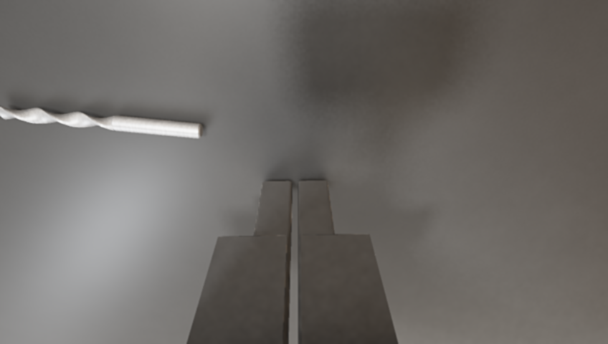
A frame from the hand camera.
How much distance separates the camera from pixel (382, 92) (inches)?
Around 3.7 inches.

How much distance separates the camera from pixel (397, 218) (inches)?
Around 5.2 inches.

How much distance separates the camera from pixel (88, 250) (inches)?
Around 5.6 inches.

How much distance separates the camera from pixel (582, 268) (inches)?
Around 6.5 inches.

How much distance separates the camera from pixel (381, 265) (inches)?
Around 6.2 inches.

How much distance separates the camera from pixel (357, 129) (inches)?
Around 4.0 inches.

